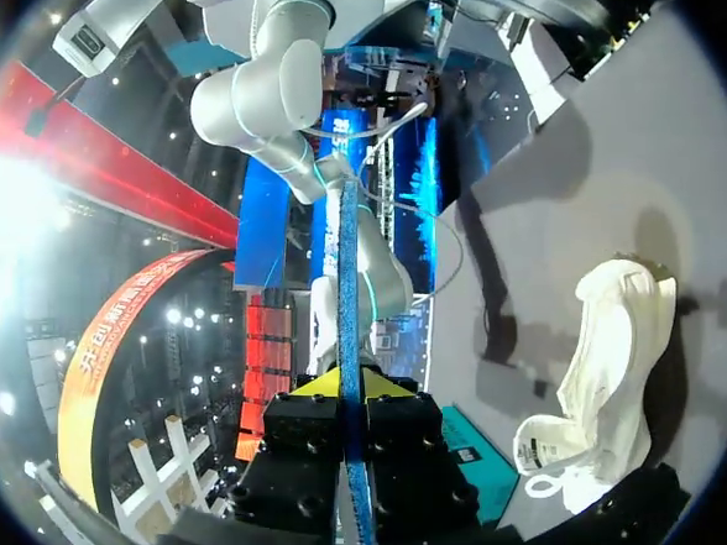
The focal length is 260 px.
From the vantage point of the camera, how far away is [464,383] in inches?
24.44

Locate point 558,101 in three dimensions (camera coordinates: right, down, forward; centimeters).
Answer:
(52.0, -45.9, 43.8)

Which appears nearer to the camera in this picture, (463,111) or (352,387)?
(352,387)

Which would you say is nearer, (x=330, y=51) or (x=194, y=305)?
(x=330, y=51)

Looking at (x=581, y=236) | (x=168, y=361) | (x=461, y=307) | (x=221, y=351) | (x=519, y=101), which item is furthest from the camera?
(x=221, y=351)

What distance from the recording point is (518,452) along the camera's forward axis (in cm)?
14.7

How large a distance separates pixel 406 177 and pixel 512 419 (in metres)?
2.390

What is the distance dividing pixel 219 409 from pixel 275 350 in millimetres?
2025

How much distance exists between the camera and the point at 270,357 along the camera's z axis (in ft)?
17.034

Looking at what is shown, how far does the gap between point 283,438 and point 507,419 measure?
50.4 cm

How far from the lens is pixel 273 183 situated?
2324 mm

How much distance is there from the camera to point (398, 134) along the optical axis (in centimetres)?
250.7

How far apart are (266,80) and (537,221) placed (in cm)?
45.3

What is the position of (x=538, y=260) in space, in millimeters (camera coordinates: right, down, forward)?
(292, -21, 367)

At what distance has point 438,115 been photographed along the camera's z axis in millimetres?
2837

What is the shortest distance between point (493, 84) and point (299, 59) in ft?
6.934

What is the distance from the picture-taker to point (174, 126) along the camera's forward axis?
317.4cm

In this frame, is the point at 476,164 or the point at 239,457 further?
the point at 239,457

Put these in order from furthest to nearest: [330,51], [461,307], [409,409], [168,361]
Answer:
[168,361], [330,51], [461,307], [409,409]

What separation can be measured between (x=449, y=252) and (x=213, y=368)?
18.647 feet

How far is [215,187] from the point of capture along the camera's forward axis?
183.41 inches

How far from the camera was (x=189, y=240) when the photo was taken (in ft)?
13.174

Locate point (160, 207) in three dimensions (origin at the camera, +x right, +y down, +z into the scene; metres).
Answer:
(-2.809, -0.913, 2.732)
